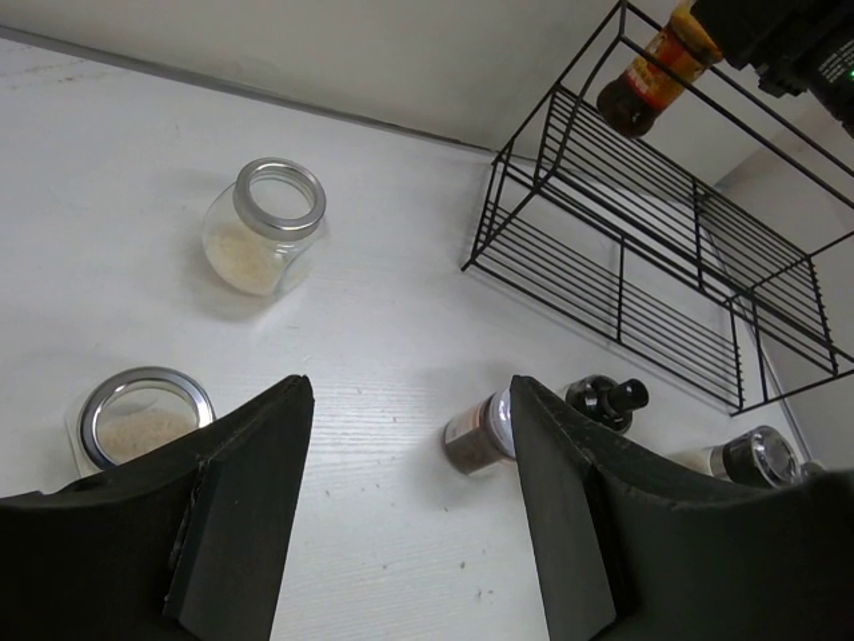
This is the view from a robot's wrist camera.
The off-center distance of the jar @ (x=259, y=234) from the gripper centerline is twelve centimetres to the left.
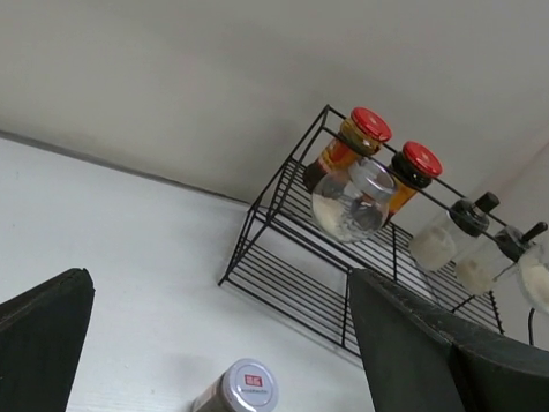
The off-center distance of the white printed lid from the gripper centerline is two centimetres to the right.
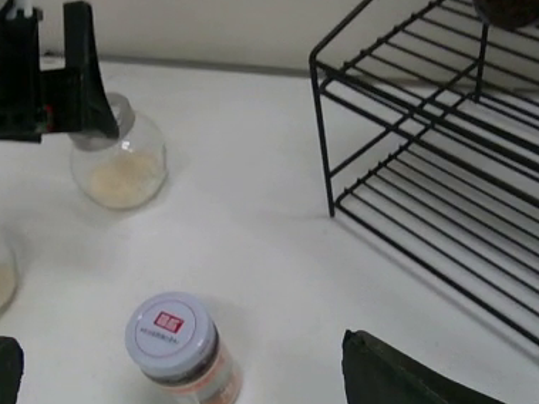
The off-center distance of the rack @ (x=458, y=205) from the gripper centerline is twenty-three centimetres to the right.
